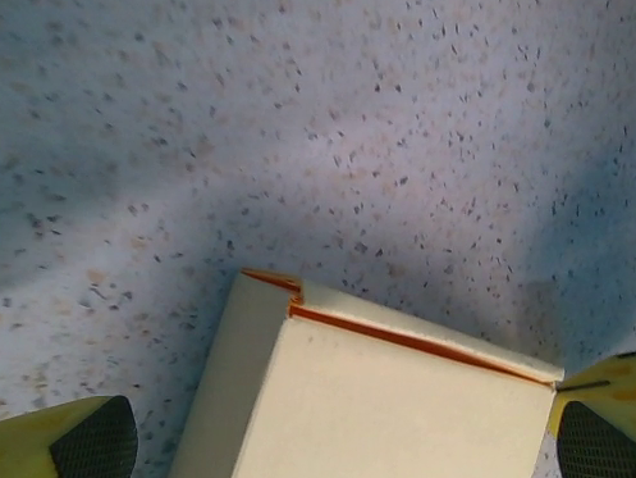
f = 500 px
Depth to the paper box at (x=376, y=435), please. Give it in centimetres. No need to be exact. 13 cm
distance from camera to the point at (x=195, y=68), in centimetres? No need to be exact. 14 cm
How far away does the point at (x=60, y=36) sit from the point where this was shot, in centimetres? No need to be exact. 12 cm
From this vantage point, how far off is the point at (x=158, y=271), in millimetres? 138 mm
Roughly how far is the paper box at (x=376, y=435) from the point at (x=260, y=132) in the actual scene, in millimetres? 90 mm
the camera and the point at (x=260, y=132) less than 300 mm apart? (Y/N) Y
